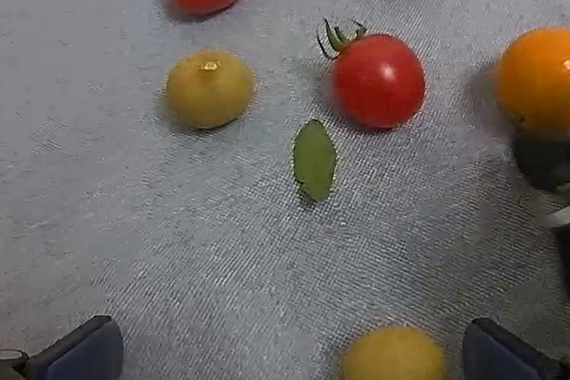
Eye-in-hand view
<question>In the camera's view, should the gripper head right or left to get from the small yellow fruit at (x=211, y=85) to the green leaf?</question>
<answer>Right</answer>
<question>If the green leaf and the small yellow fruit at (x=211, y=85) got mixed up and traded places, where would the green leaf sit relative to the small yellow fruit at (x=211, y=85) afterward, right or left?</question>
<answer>Left</answer>
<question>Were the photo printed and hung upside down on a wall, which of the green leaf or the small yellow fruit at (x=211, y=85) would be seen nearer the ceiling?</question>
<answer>The green leaf</answer>
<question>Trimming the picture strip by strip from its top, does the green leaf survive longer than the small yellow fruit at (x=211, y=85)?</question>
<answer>Yes</answer>
